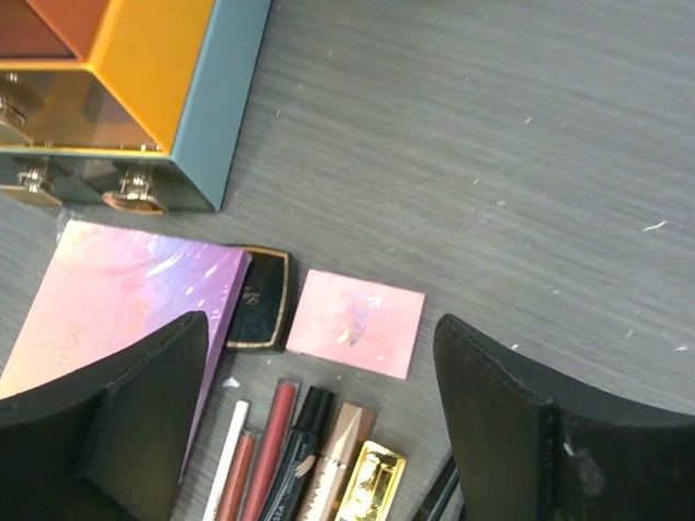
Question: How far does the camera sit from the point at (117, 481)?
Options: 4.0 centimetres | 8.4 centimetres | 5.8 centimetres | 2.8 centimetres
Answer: 8.4 centimetres

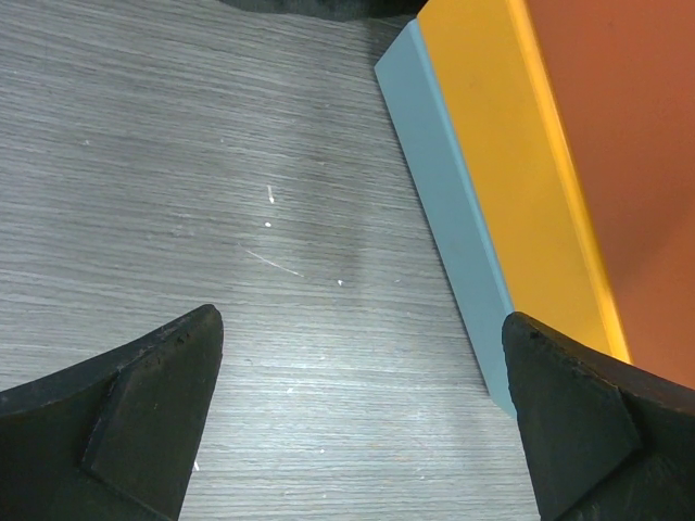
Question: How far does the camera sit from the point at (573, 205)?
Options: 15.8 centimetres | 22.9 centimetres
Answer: 15.8 centimetres

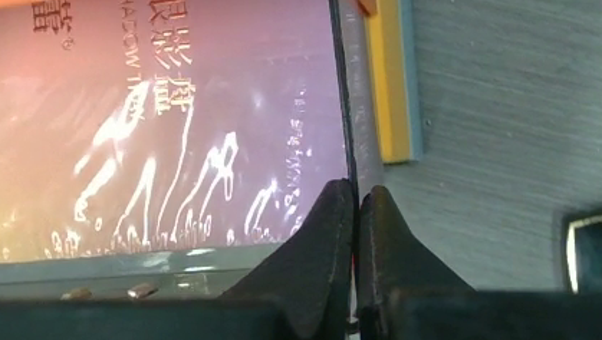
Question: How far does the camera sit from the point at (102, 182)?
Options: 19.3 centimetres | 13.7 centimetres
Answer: 19.3 centimetres

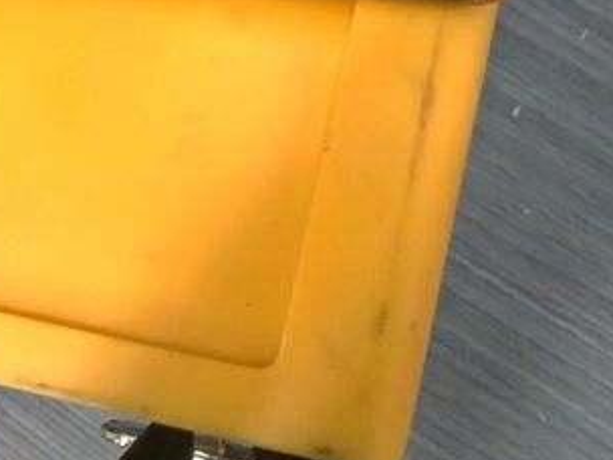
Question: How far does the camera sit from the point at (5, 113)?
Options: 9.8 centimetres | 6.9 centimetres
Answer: 9.8 centimetres

